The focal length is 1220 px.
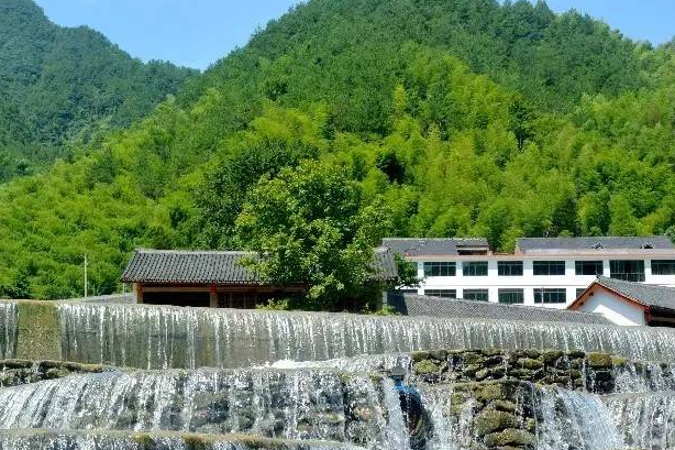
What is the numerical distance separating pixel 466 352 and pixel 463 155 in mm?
55422

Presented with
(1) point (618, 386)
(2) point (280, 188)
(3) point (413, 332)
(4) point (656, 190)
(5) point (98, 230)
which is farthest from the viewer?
(4) point (656, 190)

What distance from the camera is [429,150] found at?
7347 cm

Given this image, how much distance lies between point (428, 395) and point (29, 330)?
9773 mm

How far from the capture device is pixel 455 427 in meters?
15.8

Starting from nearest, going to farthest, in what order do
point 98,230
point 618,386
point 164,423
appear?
point 164,423 < point 618,386 < point 98,230

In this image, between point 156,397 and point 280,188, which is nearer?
point 156,397

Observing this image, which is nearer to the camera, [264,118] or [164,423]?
[164,423]

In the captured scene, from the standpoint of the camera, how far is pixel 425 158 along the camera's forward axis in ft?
240

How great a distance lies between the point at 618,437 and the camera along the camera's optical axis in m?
16.2

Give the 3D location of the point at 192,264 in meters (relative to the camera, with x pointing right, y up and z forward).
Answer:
(-4.43, -1.21, 37.16)

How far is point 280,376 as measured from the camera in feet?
51.4

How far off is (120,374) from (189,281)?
20031mm

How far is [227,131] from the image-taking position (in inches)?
2849

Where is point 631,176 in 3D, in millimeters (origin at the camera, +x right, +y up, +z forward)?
(16824, 2743, 70395)

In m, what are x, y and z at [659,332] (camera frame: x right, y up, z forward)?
(6.82, -2.29, 25.93)

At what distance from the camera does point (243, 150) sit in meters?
58.5

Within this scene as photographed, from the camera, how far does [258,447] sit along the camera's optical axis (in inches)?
485

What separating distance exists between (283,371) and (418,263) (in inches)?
1743

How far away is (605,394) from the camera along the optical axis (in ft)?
56.7

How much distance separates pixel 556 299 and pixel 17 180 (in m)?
33.2

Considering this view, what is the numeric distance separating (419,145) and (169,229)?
2054 cm

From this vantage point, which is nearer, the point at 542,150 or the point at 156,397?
the point at 156,397
